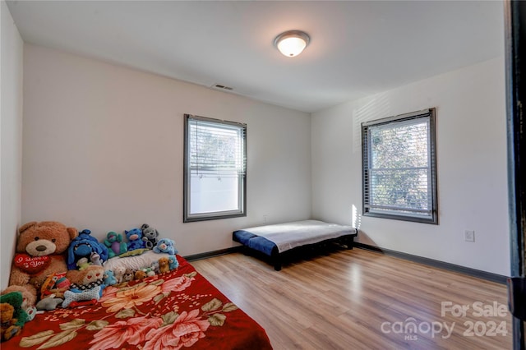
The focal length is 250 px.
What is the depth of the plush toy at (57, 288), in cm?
201.6
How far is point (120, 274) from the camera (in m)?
2.326
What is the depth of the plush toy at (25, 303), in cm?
172.7
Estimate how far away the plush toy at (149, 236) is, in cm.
293.6
